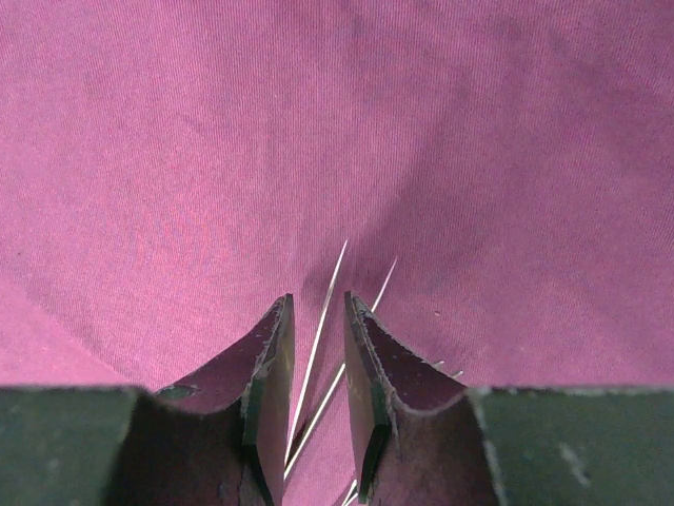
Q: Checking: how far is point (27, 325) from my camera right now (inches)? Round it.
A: Somewhere near 7 inches.
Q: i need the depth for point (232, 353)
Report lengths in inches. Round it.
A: Maybe 4 inches.
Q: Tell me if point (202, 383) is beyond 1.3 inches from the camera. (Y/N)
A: Y
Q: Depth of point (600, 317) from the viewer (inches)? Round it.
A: 6 inches.
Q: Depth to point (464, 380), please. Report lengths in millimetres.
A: Depth: 167 millimetres.
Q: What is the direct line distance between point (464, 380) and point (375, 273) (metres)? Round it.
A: They're about 0.05 metres apart.
